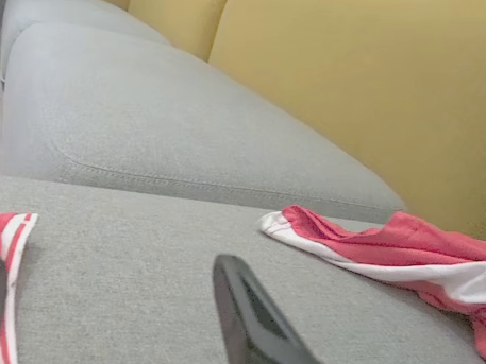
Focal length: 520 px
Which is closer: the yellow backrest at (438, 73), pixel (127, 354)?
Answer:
pixel (127, 354)
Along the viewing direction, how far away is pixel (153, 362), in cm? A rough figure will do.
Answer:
24
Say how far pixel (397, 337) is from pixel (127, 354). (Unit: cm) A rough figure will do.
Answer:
17
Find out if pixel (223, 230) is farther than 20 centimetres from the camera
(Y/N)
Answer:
Y
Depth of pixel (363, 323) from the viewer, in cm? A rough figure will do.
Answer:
34
